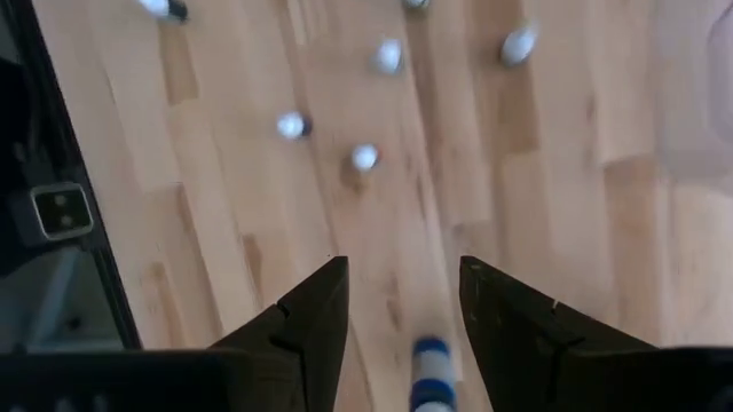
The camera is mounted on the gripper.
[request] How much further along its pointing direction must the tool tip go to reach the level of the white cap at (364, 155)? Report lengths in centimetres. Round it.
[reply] Something like 17 cm.
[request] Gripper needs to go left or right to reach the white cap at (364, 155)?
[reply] Left, judging by the image.
